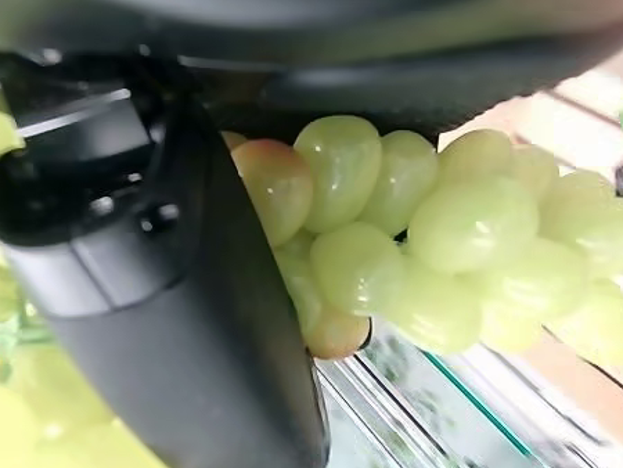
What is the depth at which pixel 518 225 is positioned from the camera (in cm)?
8.8

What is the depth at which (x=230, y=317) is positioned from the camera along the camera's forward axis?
0.061m

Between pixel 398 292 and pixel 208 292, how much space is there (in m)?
0.049

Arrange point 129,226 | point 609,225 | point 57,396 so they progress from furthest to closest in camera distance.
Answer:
point 609,225
point 57,396
point 129,226

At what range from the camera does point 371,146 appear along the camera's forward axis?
88mm

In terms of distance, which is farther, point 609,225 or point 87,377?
point 609,225

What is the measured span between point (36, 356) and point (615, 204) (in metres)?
0.135

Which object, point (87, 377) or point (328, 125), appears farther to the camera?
point (328, 125)

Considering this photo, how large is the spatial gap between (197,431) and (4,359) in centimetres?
4.2

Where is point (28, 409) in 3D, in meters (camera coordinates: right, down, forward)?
(-0.052, 0.032, 0.071)

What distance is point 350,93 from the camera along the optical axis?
0.218ft

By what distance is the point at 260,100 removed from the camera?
0.230 ft

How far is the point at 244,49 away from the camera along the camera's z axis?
0.172ft

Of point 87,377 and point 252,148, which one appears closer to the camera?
point 87,377

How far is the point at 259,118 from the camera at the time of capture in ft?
0.262

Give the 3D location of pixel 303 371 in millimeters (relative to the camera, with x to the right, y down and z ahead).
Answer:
(-2, 27, 80)

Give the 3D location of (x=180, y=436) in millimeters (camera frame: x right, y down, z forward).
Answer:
(-22, 34, 67)

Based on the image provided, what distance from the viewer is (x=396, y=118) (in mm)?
83

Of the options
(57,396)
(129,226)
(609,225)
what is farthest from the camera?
(609,225)

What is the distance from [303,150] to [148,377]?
0.173 ft

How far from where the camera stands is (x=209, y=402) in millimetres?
64
